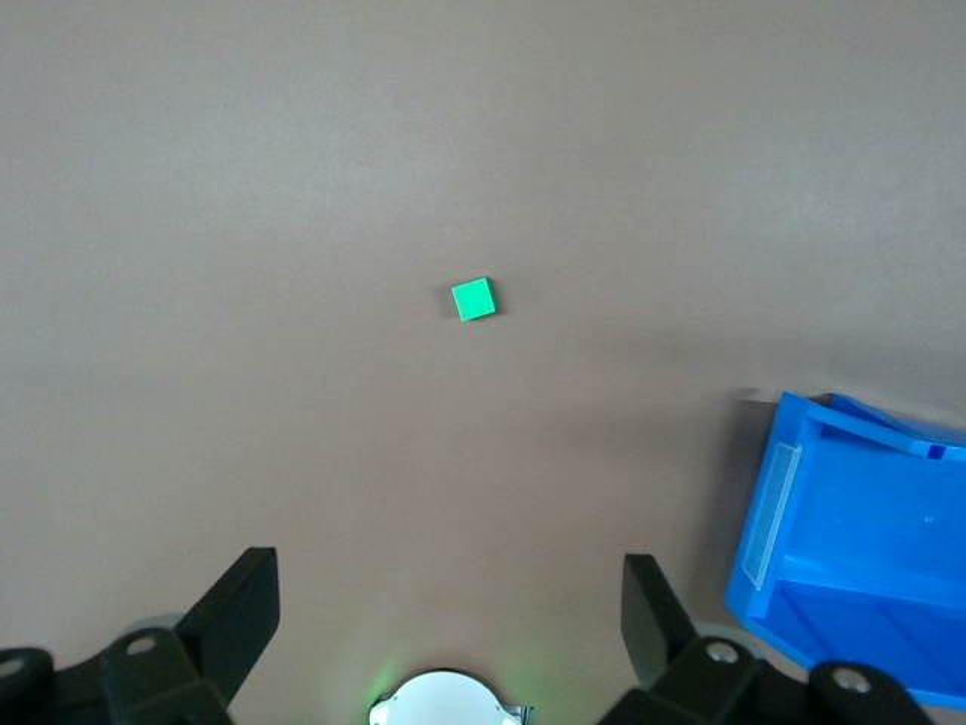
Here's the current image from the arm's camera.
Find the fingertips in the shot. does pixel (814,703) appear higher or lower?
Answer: lower
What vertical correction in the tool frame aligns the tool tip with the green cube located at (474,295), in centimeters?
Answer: 10 up
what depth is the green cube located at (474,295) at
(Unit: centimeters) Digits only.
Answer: 58
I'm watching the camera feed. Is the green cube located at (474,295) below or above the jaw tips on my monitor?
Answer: above
